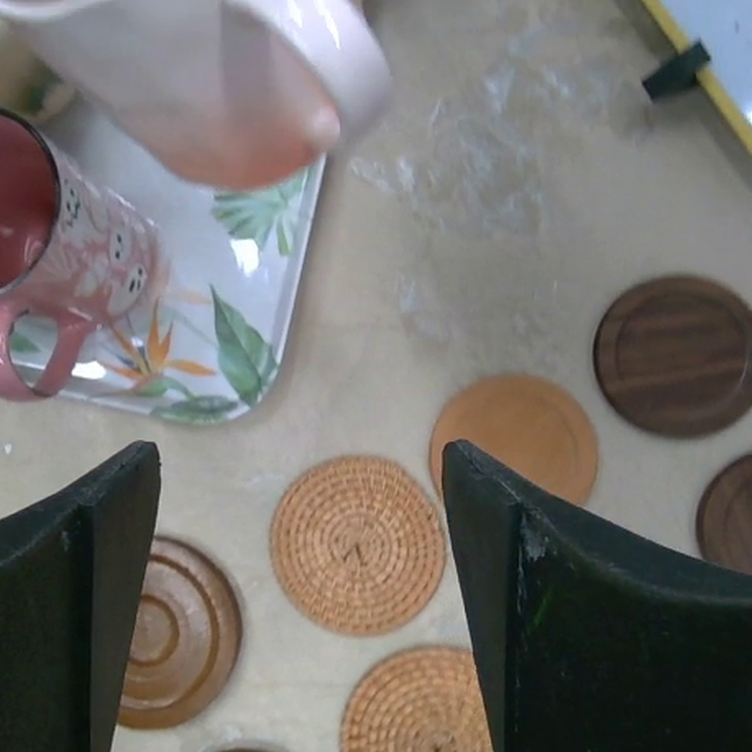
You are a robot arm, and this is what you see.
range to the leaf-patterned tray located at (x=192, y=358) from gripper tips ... 0.245m
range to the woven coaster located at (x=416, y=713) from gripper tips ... 0.271m
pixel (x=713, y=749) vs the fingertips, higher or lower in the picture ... lower
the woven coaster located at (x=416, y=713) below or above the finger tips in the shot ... below
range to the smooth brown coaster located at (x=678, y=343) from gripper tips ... 0.289m
